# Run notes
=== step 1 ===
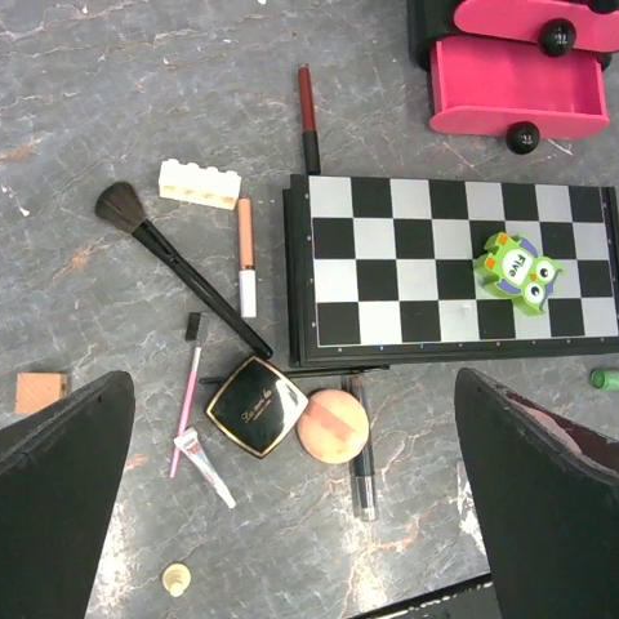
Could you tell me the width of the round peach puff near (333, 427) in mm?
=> About 58 mm.
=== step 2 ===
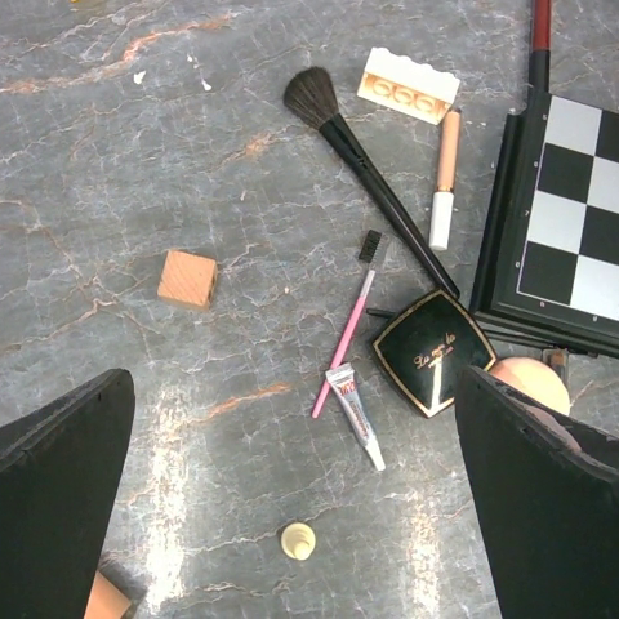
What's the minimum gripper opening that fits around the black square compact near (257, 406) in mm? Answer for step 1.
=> Best guess: 65 mm.
